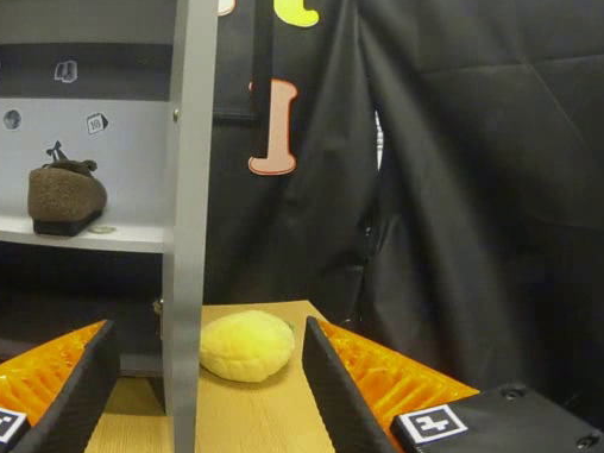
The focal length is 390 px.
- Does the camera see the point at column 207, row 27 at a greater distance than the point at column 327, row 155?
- No.
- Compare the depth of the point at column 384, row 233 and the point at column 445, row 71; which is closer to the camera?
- The point at column 445, row 71.
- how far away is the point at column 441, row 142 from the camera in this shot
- 924 millimeters.
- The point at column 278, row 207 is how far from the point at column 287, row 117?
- 301 millimeters.
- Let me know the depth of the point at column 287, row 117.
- 1059 millimeters.
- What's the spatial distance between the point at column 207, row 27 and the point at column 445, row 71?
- 886 millimeters.
